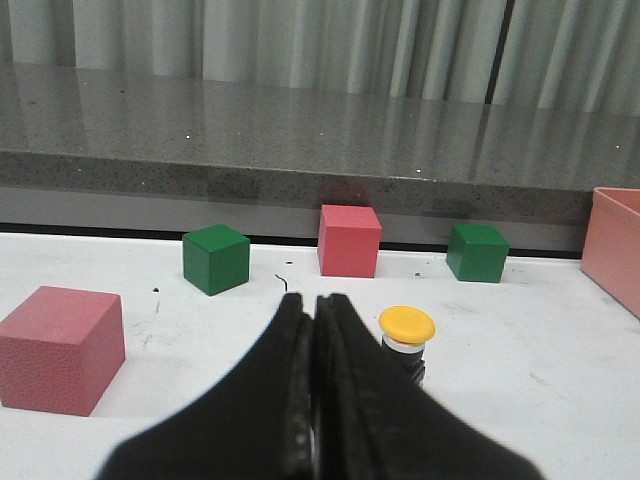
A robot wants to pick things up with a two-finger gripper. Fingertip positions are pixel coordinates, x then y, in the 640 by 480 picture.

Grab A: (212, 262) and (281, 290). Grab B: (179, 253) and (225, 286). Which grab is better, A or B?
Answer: B

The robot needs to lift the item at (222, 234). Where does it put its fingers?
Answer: [[177, 276], [259, 257]]

